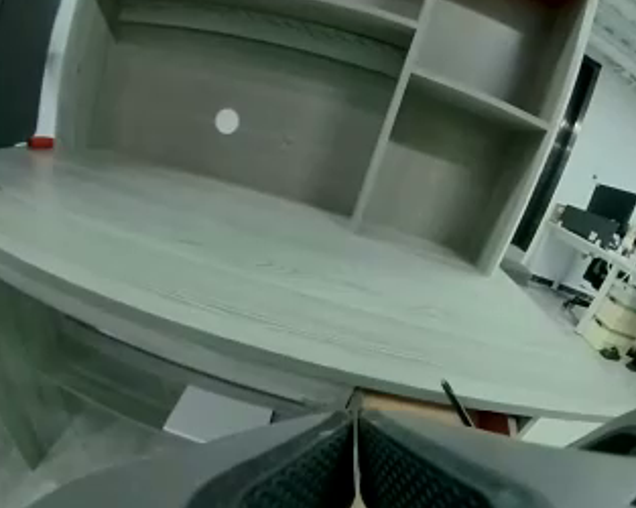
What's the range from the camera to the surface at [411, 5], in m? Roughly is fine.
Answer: It's roughly 0.46 metres from the lens.
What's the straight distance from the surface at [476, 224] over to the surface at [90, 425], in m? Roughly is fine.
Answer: Estimated: 1.09 metres.
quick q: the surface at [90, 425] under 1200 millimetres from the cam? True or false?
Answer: true
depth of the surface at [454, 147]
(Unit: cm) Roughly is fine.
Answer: Looks like 54 centimetres.
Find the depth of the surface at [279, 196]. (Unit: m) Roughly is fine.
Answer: The camera is 0.60 metres from the surface at [279, 196].
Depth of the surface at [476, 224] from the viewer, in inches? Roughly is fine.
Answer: The camera is 22 inches from the surface at [476, 224].
